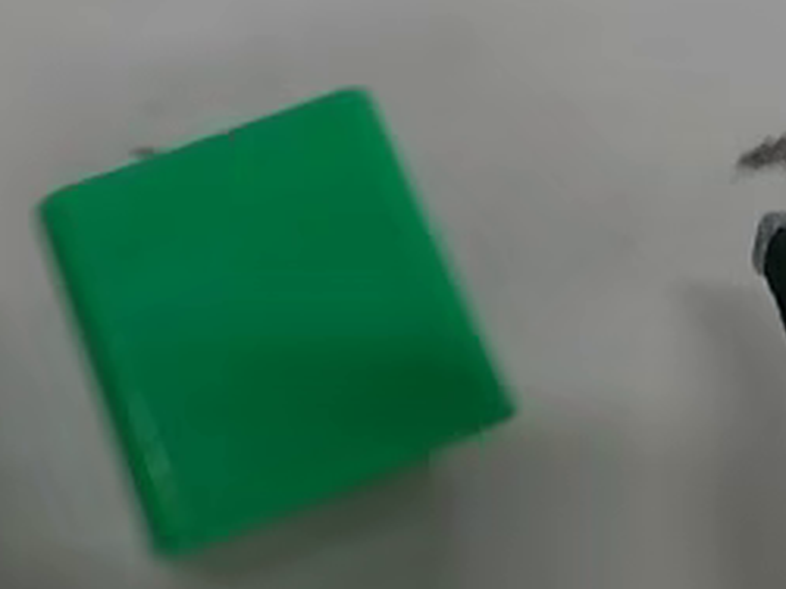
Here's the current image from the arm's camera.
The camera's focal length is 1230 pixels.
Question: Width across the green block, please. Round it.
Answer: Approximately 3 cm.

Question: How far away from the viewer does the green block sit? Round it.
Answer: Approximately 9 cm.

